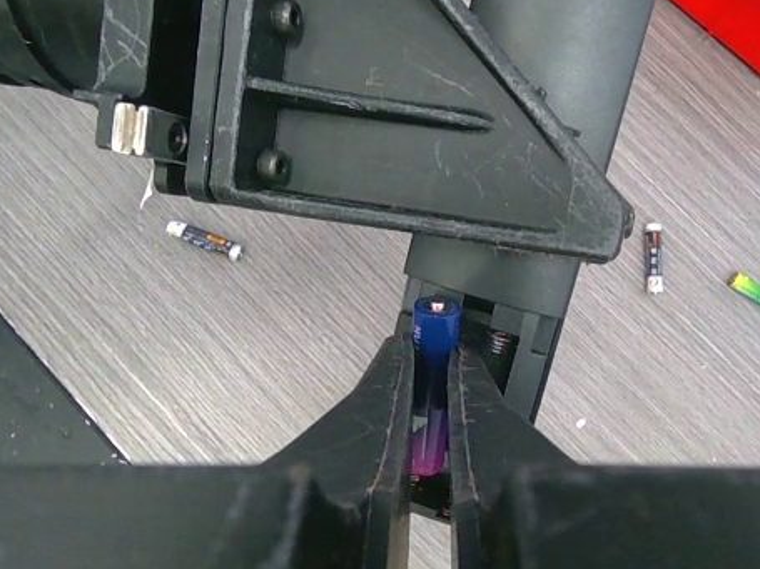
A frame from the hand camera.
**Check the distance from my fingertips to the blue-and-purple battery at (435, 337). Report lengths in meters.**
0.012 meters.

